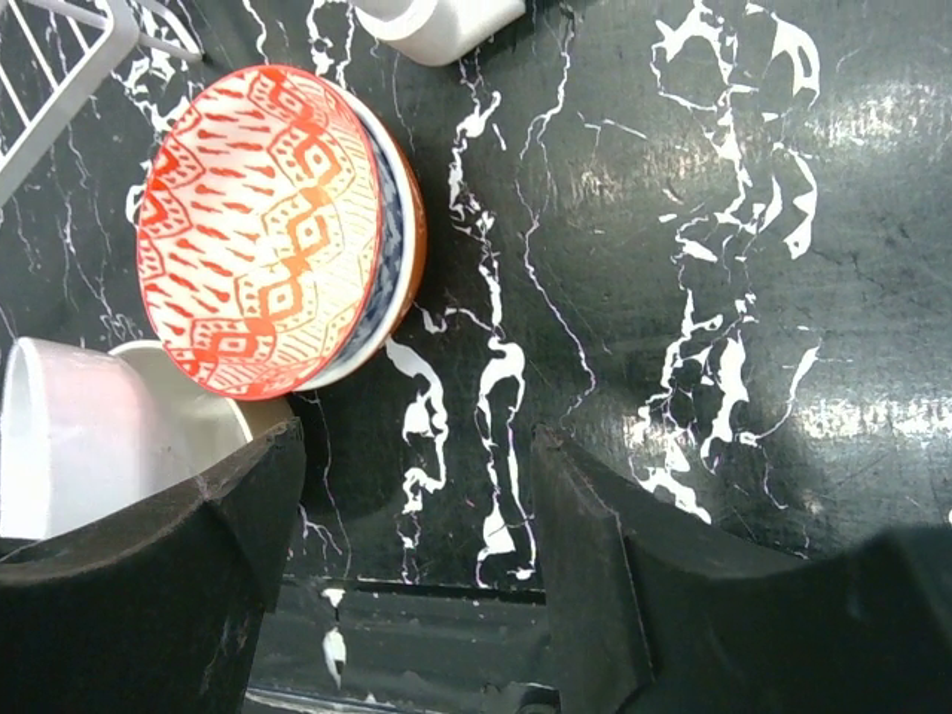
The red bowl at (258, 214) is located 16.8 cm from the end effector's fingertips.
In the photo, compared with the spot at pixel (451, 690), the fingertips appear higher.
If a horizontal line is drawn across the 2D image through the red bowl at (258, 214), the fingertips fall below it.
